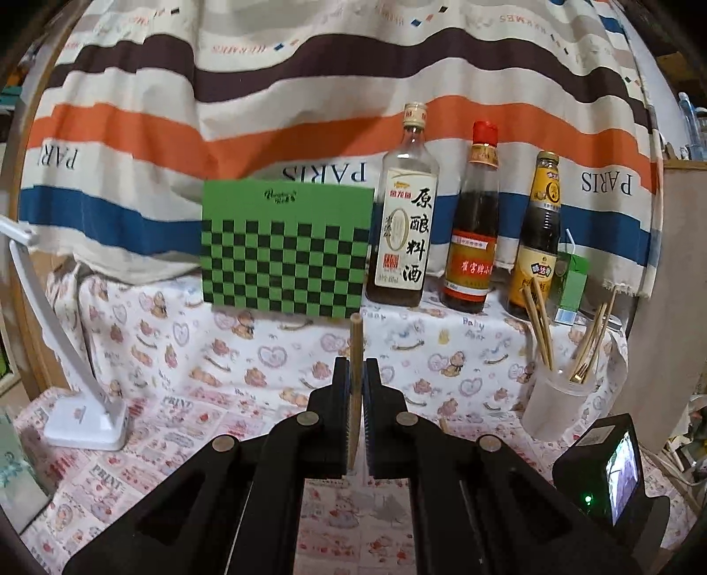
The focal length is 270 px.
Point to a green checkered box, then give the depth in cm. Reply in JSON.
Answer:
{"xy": [283, 252], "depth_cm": 25.7}

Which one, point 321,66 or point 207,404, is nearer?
point 321,66

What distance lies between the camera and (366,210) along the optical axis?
0.805 feet

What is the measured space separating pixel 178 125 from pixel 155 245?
166 mm

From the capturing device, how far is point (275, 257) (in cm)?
25.8

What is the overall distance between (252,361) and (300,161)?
0.282 m

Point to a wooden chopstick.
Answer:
[354, 354]

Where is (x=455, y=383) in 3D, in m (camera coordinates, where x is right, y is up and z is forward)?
(0.140, -0.119, 0.334)

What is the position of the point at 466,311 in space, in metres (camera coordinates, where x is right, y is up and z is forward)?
(0.152, -0.021, 0.336)

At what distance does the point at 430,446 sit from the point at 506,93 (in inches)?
17.69

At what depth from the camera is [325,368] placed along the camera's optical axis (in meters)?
0.324

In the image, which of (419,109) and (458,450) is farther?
(419,109)

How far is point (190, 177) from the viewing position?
0.929 ft

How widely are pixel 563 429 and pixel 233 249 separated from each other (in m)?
0.494

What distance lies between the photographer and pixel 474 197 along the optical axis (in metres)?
0.303

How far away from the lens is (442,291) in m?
0.360

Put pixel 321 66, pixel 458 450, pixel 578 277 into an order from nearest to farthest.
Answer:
pixel 458 450, pixel 321 66, pixel 578 277

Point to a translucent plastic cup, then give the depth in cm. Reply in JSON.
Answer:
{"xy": [556, 398], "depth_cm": 25.9}

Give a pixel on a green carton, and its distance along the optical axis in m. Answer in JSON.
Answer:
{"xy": [572, 283], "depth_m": 0.310}

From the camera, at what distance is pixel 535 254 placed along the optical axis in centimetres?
30.6

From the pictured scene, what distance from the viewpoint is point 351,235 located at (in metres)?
0.253
